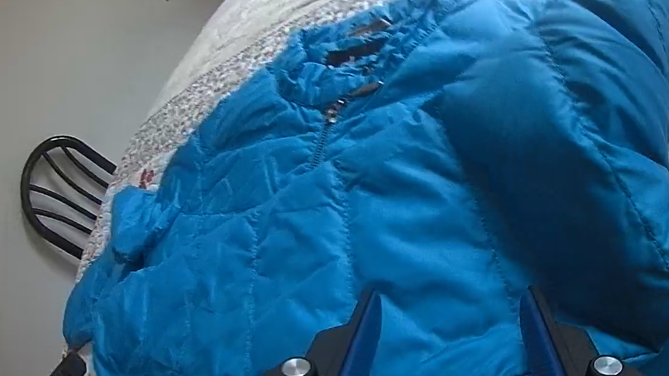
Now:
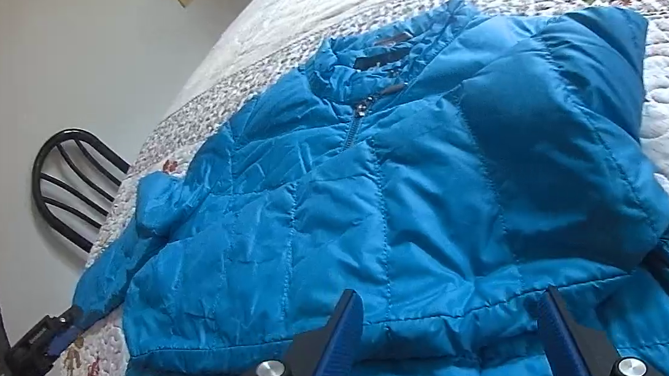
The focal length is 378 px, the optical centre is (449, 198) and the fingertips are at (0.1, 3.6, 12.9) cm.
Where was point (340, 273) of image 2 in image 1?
[302, 332]
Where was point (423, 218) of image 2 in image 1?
[396, 265]
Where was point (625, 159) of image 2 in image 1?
[652, 208]
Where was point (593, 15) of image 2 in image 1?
out of view
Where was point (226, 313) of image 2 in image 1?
[191, 368]
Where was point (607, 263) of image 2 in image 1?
[630, 339]
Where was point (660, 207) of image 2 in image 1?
out of view
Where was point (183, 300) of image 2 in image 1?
[151, 346]
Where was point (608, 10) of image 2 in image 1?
out of view
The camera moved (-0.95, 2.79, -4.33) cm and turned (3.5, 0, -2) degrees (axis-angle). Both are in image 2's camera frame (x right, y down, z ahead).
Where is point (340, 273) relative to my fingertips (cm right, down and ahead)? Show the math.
Same point in image 1: (302, 332)
Lens distortion: too large to triangulate
Depth by eye ~ 18.9 cm
Right of the camera ~ -5.7 cm
Down from the camera ~ 3.9 cm
Offset = (right, down, depth) - fingertips = (-5.7, 3.9, 18.9) - (0.1, 3.6, 12.9) = (-5.8, 0.3, 6.0) cm
If I closed now, would that point be between the fingertips? no
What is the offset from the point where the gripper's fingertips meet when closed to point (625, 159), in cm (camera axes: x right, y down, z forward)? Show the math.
Same point in image 1: (652, 208)
Lens distortion: large, but it has little effect on this depth
With the camera's turn undone = (652, 208) rotated by (-3.5, 0, 2) degrees = (652, 238)
Disparity in y = 238 - 159 = 79 px
Pixels from centre = 238 - 198 = 40 px
Depth = (focal length * move down - pixels from centre * move ahead) / disparity = (378 * 2.79 - 40 * (-4.33)) / 79 = (1054.62 - (-173.2)) / 79 = 1227.82 / 79 = 15.5 cm
Right of the camera ~ 7.9 cm
Down from the camera ~ -1.7 cm
Offset = (right, down, depth) - fingertips = (7.9, -1.7, 15.5) - (0.1, 3.6, 12.9) = (7.8, -5.3, 2.6) cm
If I closed now, would that point be between the fingertips? no
